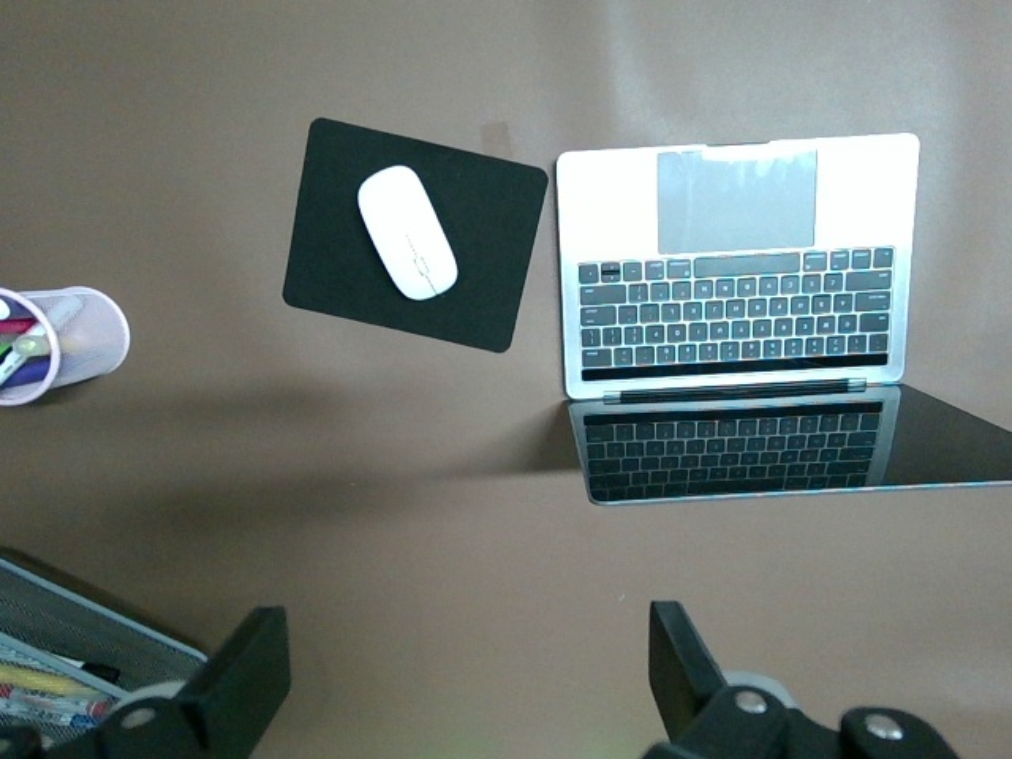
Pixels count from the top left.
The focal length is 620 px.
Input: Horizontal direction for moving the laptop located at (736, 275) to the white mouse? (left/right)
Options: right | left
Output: left
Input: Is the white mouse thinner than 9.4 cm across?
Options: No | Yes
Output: Yes
